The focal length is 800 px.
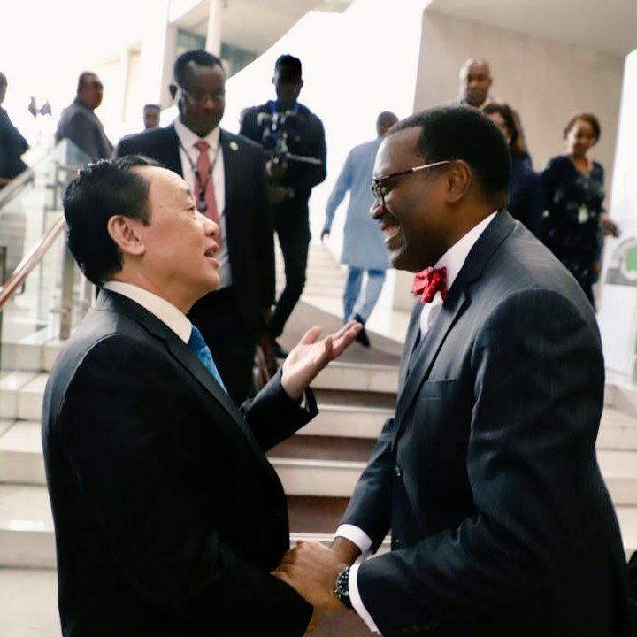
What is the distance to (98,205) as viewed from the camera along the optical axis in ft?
4.65

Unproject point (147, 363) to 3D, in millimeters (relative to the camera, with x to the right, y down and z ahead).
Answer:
(-270, 70, 1265)

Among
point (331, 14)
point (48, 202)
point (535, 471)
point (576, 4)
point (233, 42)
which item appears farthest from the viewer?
point (233, 42)

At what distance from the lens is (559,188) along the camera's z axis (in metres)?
4.50

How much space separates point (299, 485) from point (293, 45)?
11060 mm

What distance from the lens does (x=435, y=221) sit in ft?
4.75

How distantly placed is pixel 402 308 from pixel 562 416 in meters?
8.38

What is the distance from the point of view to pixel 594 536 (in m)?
1.32

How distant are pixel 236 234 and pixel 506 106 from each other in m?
1.62

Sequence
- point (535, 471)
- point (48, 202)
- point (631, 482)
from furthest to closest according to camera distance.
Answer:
1. point (48, 202)
2. point (631, 482)
3. point (535, 471)

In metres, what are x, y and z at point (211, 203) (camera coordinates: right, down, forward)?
(-0.41, -0.44, 3.08)

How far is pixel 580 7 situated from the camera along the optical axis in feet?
27.1

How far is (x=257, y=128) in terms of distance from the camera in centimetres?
465

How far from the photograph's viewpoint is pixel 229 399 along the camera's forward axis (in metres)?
1.46

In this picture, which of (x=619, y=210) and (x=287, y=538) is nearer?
(x=287, y=538)

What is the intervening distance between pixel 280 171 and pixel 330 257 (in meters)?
8.13

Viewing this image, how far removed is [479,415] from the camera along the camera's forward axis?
47.0 inches

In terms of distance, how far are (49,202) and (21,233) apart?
77 centimetres

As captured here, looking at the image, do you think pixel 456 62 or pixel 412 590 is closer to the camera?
pixel 412 590

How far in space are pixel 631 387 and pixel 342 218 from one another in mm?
7545

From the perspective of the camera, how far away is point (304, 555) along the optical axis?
1505 millimetres

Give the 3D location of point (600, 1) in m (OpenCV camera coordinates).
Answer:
(2.82, -3.17, 8.02)

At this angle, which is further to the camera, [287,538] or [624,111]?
[624,111]
